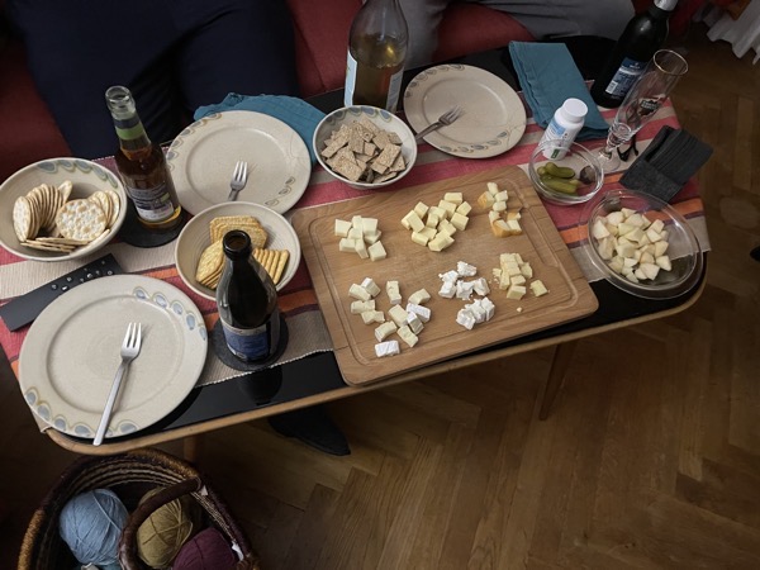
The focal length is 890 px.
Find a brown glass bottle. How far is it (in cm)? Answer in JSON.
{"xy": [142, 166], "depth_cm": 119.4}
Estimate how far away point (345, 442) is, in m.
1.779
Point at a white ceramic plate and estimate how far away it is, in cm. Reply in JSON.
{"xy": [95, 359], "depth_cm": 118.9}
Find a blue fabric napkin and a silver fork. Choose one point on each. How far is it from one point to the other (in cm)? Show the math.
Blue fabric napkin: at (275, 109), depth ≈ 144.7 cm
Silver fork: at (117, 384), depth ≈ 116.2 cm
Offset across the image ≈ 45.2 cm
Depth offset = 144.7 - 116.2 = 28.5 cm
Total distance = √(offset across the image² + depth offset²) = √(45.2² + 28.5²) = 53.4 cm
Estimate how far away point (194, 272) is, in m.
1.244
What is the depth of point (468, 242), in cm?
134.2
